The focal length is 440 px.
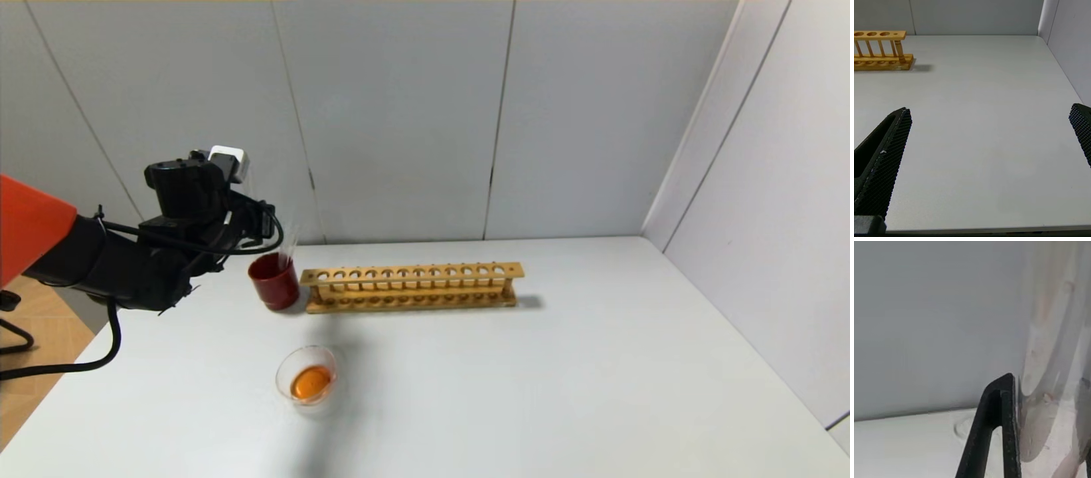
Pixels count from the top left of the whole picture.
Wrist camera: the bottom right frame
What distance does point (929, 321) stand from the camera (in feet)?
1.123

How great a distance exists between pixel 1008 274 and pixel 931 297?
59 millimetres

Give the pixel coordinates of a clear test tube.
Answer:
[1085,348]

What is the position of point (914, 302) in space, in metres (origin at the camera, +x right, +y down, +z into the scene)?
(-0.042, -0.041, 0.329)

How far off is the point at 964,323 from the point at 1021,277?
6.2 centimetres

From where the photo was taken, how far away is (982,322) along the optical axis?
34.0 centimetres

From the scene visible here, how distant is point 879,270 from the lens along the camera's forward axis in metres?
0.309

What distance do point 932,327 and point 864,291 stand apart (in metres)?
0.056

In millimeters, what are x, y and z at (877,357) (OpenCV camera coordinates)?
(-79, -1, 377)

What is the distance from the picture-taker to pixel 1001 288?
314 mm

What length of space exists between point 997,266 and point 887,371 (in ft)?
0.490

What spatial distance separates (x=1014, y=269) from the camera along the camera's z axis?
30.1cm

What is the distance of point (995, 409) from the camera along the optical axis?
0.393 ft

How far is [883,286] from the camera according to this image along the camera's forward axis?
1.049 feet

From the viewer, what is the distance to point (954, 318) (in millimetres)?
339
